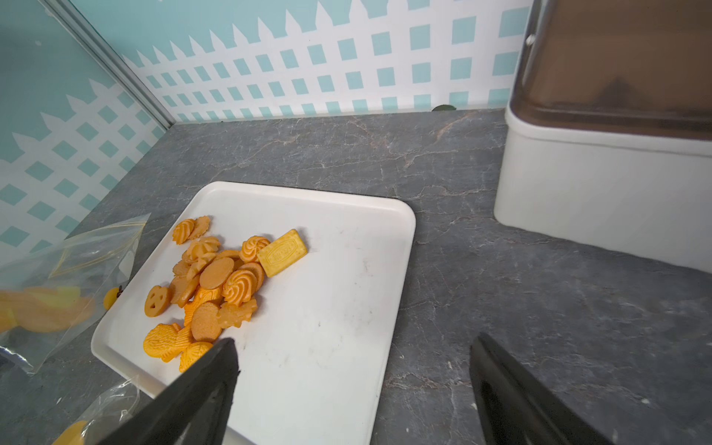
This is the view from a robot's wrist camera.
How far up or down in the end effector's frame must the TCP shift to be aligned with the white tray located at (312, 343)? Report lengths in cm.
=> 13.9 centimeters down
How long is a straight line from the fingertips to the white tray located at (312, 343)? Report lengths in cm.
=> 18.4 centimeters
